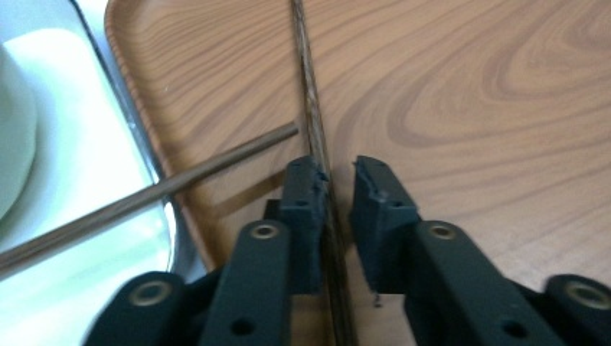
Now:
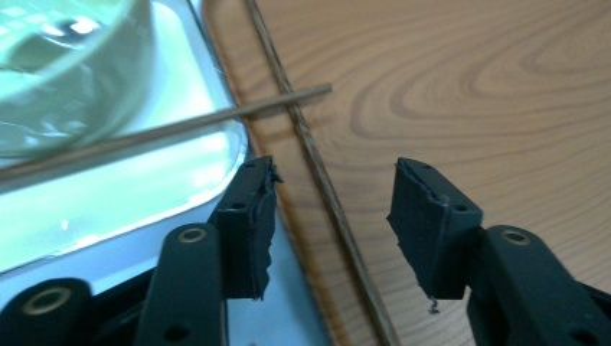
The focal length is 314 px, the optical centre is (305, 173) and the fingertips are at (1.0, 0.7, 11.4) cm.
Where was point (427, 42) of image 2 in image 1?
[431, 27]
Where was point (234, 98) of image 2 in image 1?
[158, 164]
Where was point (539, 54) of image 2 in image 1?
[592, 19]
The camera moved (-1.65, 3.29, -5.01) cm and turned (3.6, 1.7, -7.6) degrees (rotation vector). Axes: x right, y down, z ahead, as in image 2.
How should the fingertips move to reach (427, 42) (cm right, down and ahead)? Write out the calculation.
Same point in image 1: (431, 27)
Lens distortion: small
With the camera's turn undone = (431, 27) rotated by (-3.6, -1.7, 7.6) degrees = (434, 68)
Parallax in y = 68 - 42 = 26 px
Pixels from centre = 68 - 173 = -105 px
Depth = (focal length × move down - pixels from centre × move ahead) / parallax = (314 × 3.29 - (-105) × (-5.01)) / 26 = (1033.06 - 526.05) / 26 = 507.01 / 26 = 19.5 cm
Right of the camera = (x - centre x) × depth / focal length = (427 - 305) × 19.5 / 314 = 7.6 cm
Down from the camera = (y - centre y) × depth / focal length = (42 - 173) × 19.5 / 314 = -8.1 cm
From the fingertips = (right, down, depth) - fingertips = (7.6, -8.1, 19.5) - (1.0, 0.7, 11.4) = (6.6, -8.8, 8.1) cm
Is that point where the fingertips would close? no
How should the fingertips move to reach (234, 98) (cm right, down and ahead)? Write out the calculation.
Same point in image 1: (158, 164)
Lens distortion: small
With the camera's turn undone = (158, 164) rotated by (-3.6, -1.7, 7.6) degrees = (148, 163)
Parallax in x = 148 - 234 = -86 px
Pixels from centre = 148 - 305 = -157 px
Depth = (focal length × move right - pixels from centre × move ahead) / parallax = (314 × (-1.65) - (-157) × (-5.01)) / (-86) = (-518.1 - 786.57) / (-86) = -1304.67 / (-86) = 15.2 cm
Right of the camera = (x - centre x) × depth / focal length = (234 - 305) × 15.2 / 314 = -3.4 cm
Down from the camera = (y - centre y) × depth / focal length = (98 - 173) × 15.2 / 314 = -3.6 cm
From the fingertips = (right, down, depth) - fingertips = (-3.4, -3.6, 15.2) - (1.0, 0.7, 11.4) = (-4.4, -4.3, 3.8) cm
Is that point where the fingertips would close? no
